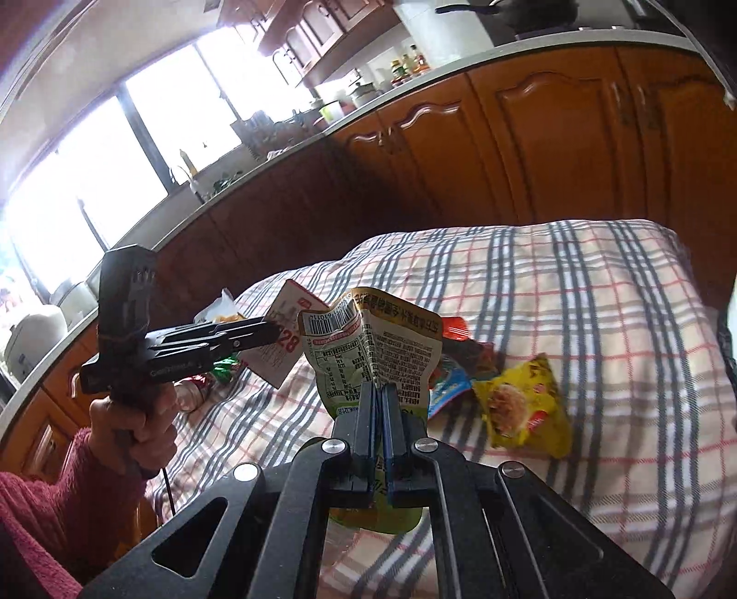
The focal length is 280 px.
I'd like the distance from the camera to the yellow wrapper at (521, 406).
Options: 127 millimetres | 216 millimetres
127 millimetres

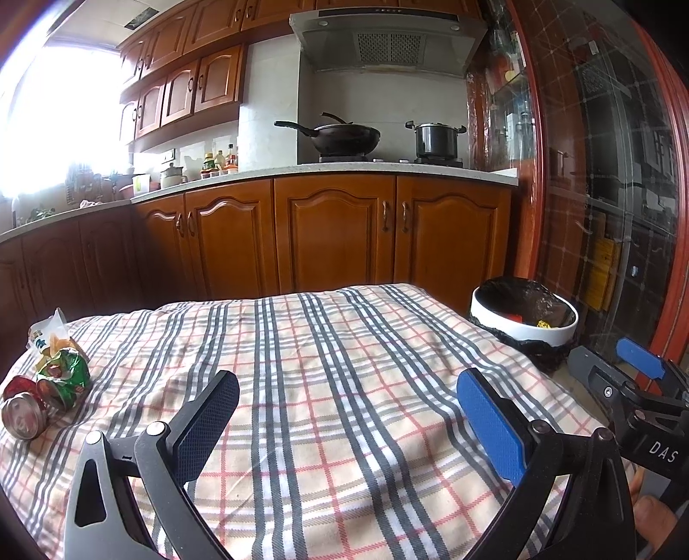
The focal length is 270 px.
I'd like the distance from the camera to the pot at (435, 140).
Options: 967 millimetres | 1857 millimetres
967 millimetres

